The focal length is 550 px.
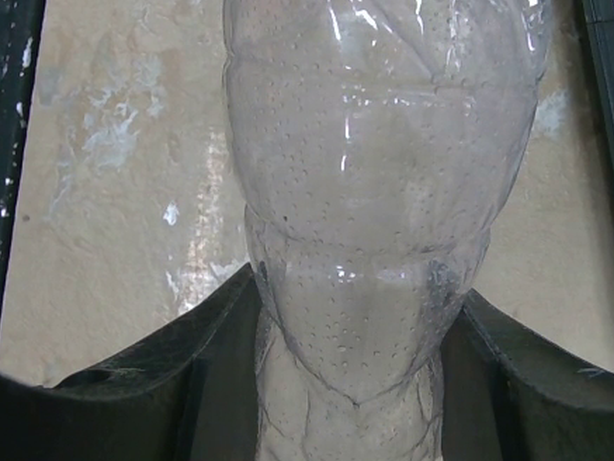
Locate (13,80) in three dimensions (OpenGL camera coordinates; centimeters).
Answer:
(-13.3, 6.8, -25.8)

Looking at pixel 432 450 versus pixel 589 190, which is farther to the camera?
pixel 589 190

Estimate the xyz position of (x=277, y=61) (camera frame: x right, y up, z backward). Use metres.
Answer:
(-0.004, 0.024, -0.079)

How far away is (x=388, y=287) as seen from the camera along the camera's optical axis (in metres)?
0.086

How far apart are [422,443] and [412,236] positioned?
4.6 centimetres

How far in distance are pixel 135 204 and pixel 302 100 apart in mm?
197

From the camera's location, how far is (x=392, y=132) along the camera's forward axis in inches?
3.05

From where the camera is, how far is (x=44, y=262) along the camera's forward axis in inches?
10.39

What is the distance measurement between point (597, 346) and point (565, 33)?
0.148 meters

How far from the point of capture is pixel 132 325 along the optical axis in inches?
10.35

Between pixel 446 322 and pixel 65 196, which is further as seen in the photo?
pixel 65 196

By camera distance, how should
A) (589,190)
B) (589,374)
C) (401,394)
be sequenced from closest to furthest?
(589,374) < (401,394) < (589,190)

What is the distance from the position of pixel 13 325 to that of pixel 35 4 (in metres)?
0.147

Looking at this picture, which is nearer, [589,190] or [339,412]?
[339,412]

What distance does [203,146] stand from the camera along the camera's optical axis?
10.13 inches

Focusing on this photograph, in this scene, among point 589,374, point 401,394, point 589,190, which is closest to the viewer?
point 589,374

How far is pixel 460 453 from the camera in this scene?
0.331 ft

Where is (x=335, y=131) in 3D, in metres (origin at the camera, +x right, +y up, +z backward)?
(0.004, 0.014, -0.079)

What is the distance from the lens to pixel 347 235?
84mm

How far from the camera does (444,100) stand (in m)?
0.076

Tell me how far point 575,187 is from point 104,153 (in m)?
0.218

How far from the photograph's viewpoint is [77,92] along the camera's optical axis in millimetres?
260

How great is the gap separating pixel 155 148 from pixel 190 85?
0.033 meters
